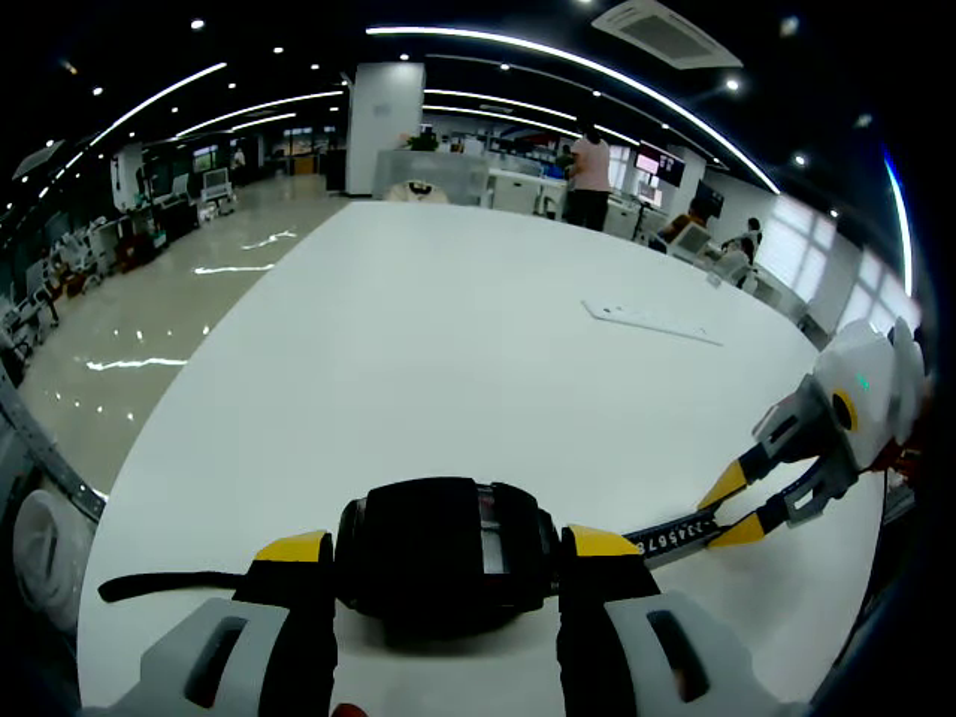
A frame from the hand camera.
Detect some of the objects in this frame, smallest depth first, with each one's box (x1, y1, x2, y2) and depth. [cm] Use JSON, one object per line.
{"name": "white chair", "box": [384, 181, 448, 203], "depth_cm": 124.0}
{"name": "white chair", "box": [668, 223, 711, 264], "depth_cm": 220.9}
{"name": "computer monitor", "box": [635, 142, 686, 187], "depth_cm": 242.5}
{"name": "computer monitor", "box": [638, 182, 663, 208], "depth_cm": 273.2}
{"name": "white chair", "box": [200, 169, 235, 215], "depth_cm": 338.0}

